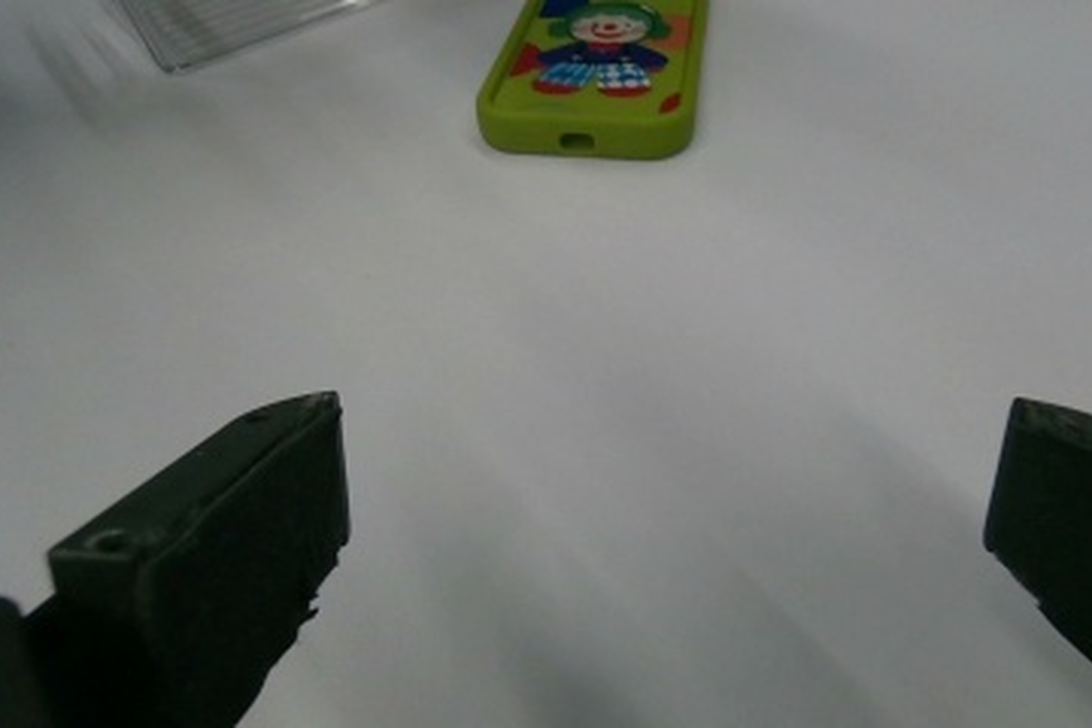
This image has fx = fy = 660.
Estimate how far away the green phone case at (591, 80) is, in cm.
23.2
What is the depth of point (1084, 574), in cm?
7.7
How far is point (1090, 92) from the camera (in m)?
0.235
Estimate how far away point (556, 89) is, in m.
0.233
